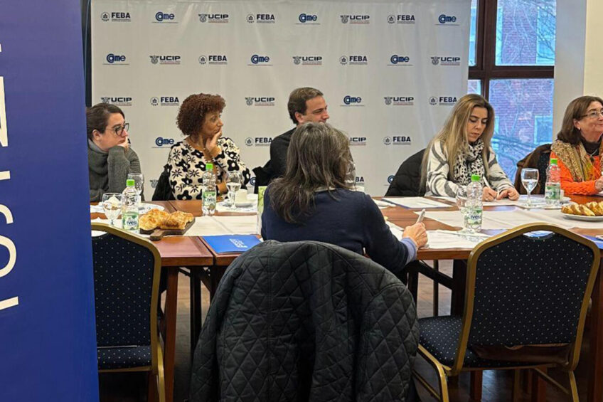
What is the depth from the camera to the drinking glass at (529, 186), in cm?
358.2
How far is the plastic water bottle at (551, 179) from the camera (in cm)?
362.5
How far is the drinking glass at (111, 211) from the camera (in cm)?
305.9
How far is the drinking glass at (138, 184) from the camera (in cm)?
334.6
